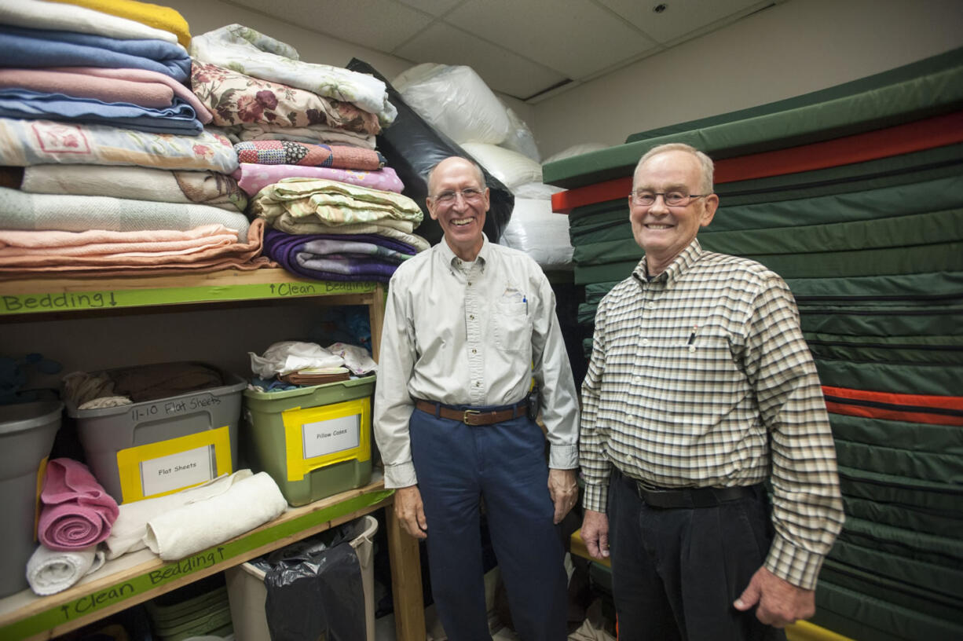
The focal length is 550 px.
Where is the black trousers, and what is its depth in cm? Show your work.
Location: (686, 567)
Opposite edges: (609, 534), (784, 632)
Size in pixels = √((784 − 609)² + (632 − 534)²) = 201 px
Physical size ≈ 44.1 cm
Distance from the camera = focal length × physical size / size in pixels = 550 × 44.1 / 201 = 120.7 cm
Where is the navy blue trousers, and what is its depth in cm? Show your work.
Location: (510, 524)
Opposite edges: (459, 422), (523, 639)
Size in pixels = √((523 − 459)² + (639 − 422)²) = 226 px
Physical size ≈ 64.8 cm
Distance from the camera = focal length × physical size / size in pixels = 550 × 64.8 / 226 = 157.7 cm
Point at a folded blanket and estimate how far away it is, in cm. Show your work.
Location: (139, 188)
Opposite edges: (23, 176), (247, 197)
Size in pixels = √((247 − 23)² + (197 − 176)²) = 225 px
Physical size ≈ 56.0 cm
Distance from the camera = focal length × physical size / size in pixels = 550 × 56.0 / 225 = 136.9 cm
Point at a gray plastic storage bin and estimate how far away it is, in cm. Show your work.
Location: (162, 441)
Opposite edges: (88, 460), (238, 419)
Size in pixels = √((238 − 88)² + (460 − 419)²) = 156 px
Physical size ≈ 41.8 cm
Distance from the camera = focal length × physical size / size in pixels = 550 × 41.8 / 156 = 147.4 cm
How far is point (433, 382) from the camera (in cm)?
155.0
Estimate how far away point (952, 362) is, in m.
1.273
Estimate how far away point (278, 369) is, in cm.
164.2
